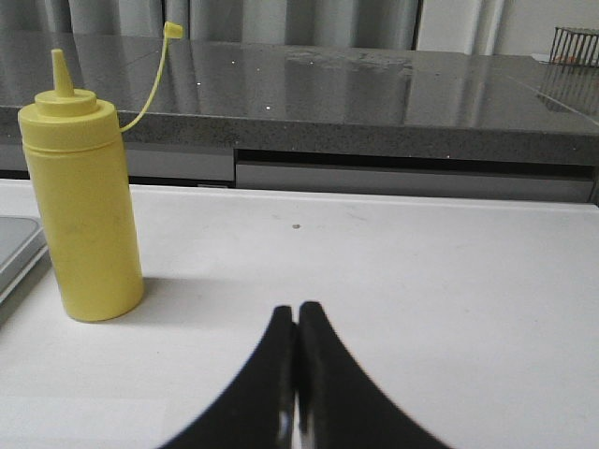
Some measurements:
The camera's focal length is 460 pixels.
wrist view, how much up or down to line the jaws with the bottle at column 73, row 149? Tell me briefly.
Answer:
It's 0.2 inches up.
How far do I need to slide sideways to line up with the scale at column 23, row 247? Tell me briefly.
Answer:
From here, 9.2 inches to the left.
Is the bottle at column 73, row 149 left or right of the gripper, and by how much? Tell me briefly.
Answer:
For the bottle at column 73, row 149: 5.7 inches to the left.
distance camera the scale at column 23, row 247
Tell me briefly.
Answer:
15.3 inches or so.
